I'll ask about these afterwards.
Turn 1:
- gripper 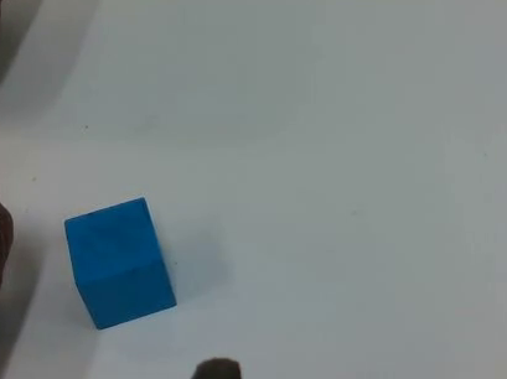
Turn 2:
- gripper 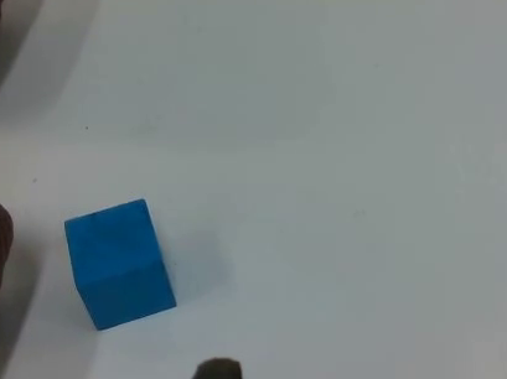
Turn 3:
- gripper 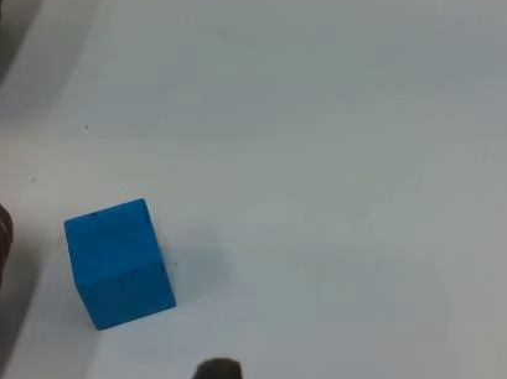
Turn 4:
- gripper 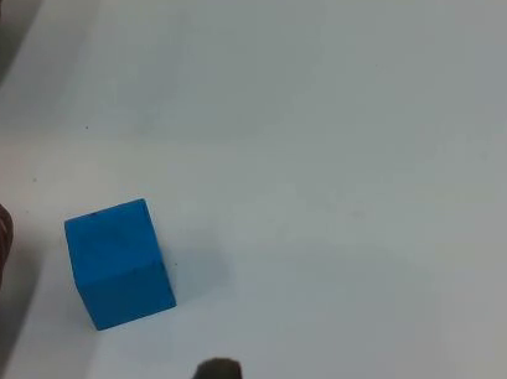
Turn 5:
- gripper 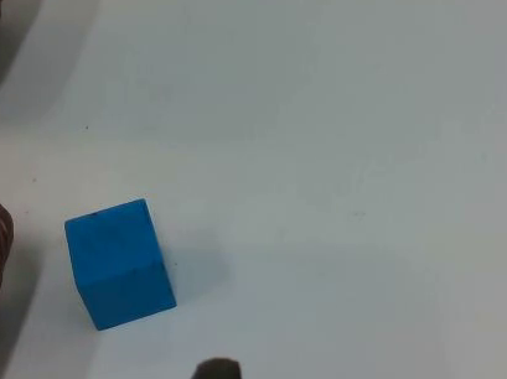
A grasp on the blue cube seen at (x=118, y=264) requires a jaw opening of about 4.9 cm.
